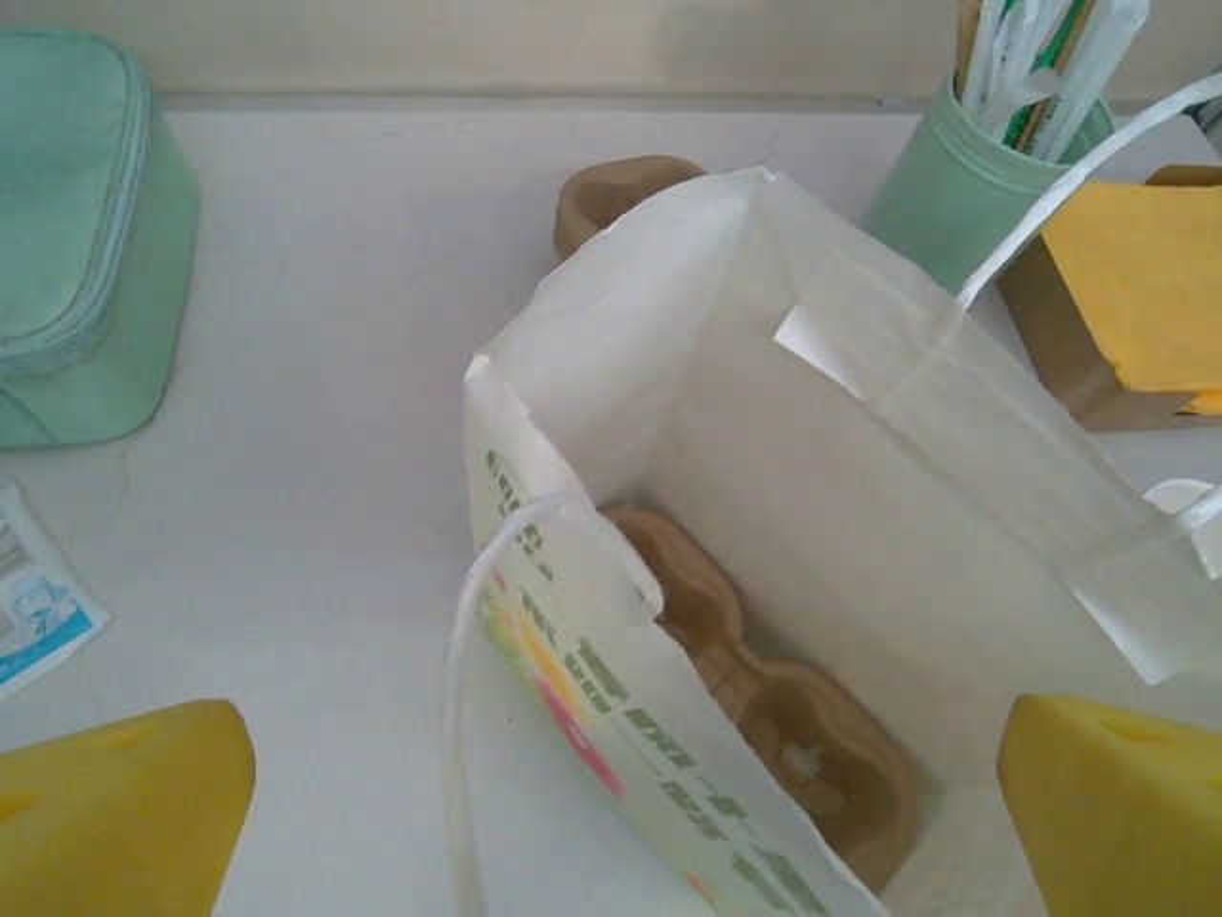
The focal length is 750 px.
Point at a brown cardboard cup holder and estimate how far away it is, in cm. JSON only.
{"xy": [764, 679], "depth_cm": 36.4}
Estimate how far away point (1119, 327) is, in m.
0.531
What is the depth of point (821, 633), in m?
0.350
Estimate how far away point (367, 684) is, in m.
0.383
